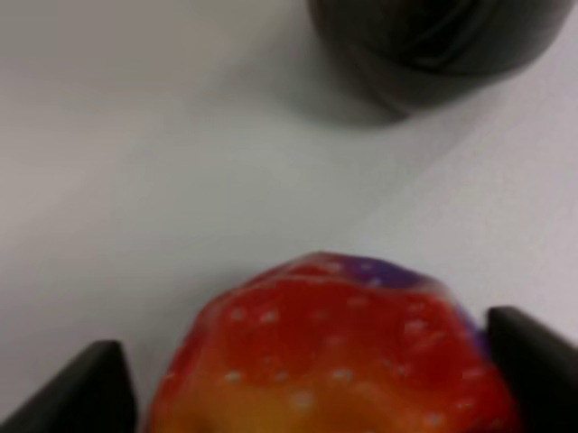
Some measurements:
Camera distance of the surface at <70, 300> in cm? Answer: 12.8
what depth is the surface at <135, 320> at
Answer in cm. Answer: 12.7
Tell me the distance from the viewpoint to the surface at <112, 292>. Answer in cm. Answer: 12.9
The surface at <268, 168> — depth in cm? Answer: 13.7
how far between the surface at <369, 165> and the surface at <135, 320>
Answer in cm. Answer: 6.8
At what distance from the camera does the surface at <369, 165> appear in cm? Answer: 13.9
